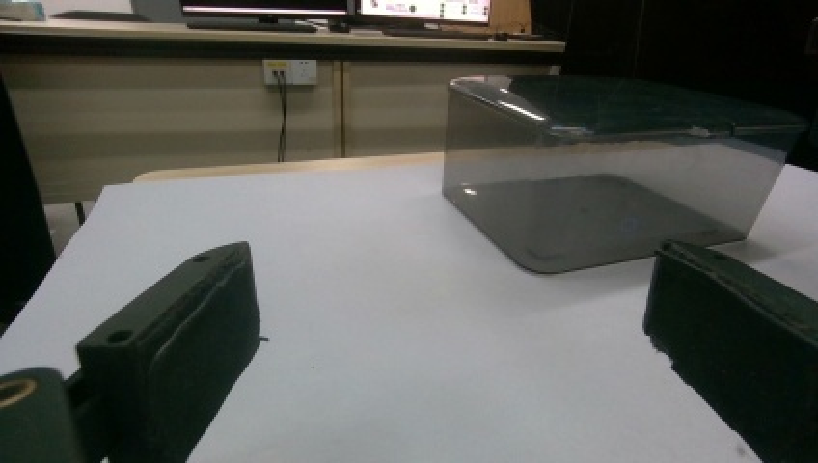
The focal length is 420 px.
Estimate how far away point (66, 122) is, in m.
1.21
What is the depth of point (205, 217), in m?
0.33
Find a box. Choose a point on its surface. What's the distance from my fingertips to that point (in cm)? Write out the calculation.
Where the fingertips would meet: pixel (447, 255), depth ≈ 11.2 cm
Box: pixel (618, 168), depth ≈ 25.3 cm
Ahead = object depth - fingertip depth = 25.3 - 11.2 = 14.1 cm
Right of the fingertips ≈ 11.7 cm
Down from the fingertips ≈ -4.4 cm
Total distance = sqrt(ahead^2 + right^2 + down^2) = sqrt(14.1^2 + 11.7^2 + (-4.4)^2) = 18.8 cm
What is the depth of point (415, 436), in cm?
17.0
